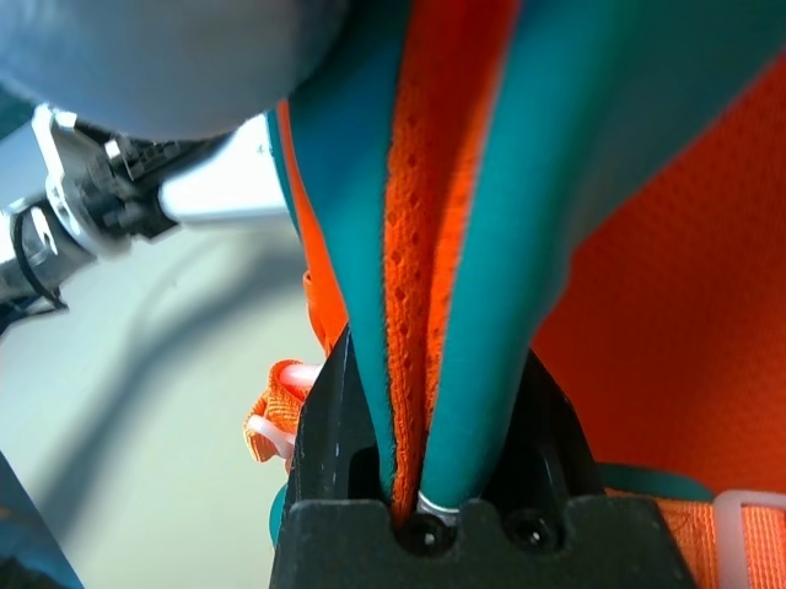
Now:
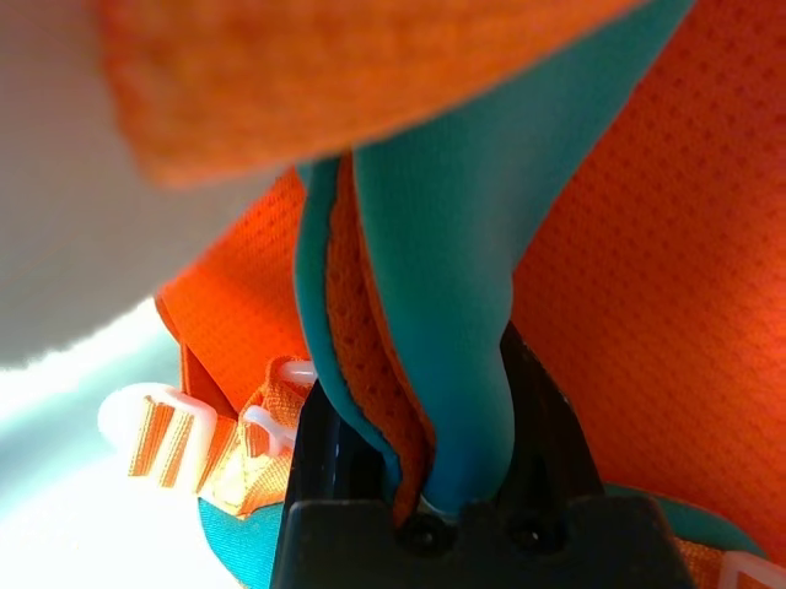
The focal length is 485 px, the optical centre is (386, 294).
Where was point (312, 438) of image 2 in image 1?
on the gripper
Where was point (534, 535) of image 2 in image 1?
on the gripper
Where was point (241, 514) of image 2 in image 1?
hidden
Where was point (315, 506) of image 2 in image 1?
on the gripper
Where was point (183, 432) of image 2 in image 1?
hidden
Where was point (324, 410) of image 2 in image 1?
on the gripper
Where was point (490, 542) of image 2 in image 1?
on the gripper
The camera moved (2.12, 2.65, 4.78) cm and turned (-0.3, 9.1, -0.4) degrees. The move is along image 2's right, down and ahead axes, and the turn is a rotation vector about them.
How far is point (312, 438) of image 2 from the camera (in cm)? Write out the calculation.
Same point in image 1: it moves with the camera, so can't triangulate
Depth by eye ≈ 8.0 cm
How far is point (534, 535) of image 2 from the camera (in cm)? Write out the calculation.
Same point in image 1: it moves with the camera, so can't triangulate
Depth by eye ≈ 6.5 cm
